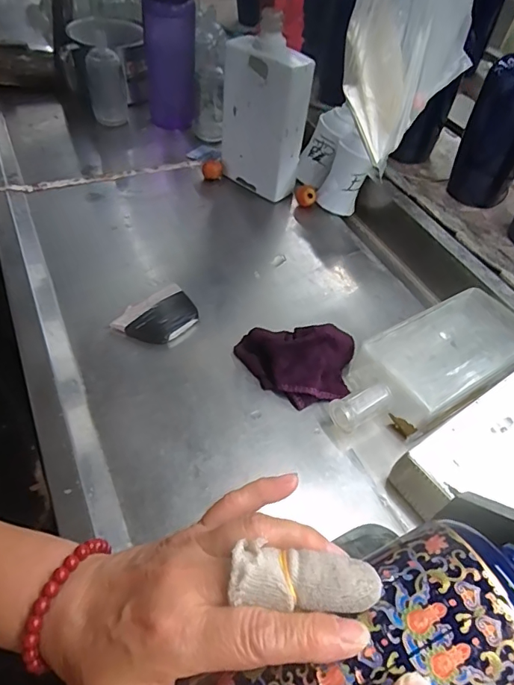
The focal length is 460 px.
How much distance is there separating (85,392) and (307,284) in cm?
27.0

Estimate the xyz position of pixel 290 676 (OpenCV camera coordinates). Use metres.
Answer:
(0.015, 0.143, 0.196)

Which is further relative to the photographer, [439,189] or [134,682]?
[439,189]

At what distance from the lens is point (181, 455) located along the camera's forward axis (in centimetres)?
38.0

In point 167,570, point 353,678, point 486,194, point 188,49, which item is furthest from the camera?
point 188,49

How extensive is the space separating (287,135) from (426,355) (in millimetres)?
327

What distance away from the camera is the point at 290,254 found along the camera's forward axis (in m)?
0.567

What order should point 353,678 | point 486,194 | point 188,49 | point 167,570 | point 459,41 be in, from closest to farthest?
1. point 353,678
2. point 167,570
3. point 459,41
4. point 486,194
5. point 188,49

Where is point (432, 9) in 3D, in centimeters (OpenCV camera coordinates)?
(14.5, -27.5, 37.9)

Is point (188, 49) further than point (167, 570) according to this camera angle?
Yes

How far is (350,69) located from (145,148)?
1.356 ft

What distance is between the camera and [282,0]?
0.549m

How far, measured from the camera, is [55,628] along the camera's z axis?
0.719 feet

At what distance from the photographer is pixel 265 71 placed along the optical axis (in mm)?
529

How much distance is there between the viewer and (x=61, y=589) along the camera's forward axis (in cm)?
23.2

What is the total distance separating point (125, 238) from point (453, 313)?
385mm

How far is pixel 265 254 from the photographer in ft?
1.845

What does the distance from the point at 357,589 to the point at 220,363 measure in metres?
0.274

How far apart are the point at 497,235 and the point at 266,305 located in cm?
32.3

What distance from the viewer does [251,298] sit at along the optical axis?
51.3 centimetres

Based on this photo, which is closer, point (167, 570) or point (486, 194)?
point (167, 570)

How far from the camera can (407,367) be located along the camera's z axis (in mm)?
404

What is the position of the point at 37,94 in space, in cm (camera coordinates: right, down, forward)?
(-36.9, -41.8, 77.3)
